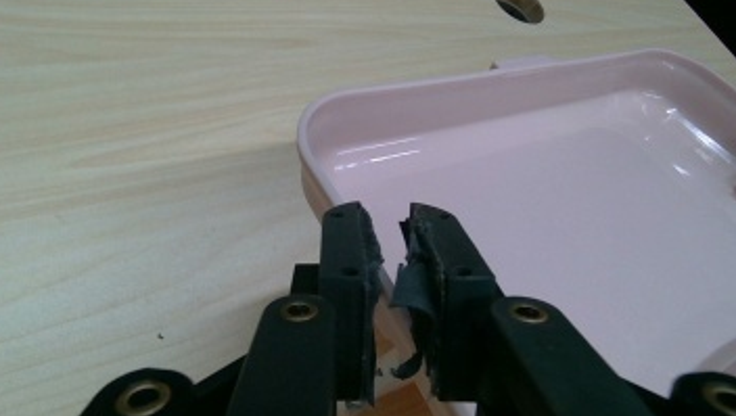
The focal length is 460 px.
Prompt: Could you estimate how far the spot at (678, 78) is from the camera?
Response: Around 22.9 cm.

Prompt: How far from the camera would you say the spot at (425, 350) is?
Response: Maybe 8.7 cm.

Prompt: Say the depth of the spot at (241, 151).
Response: Looks like 23.1 cm.

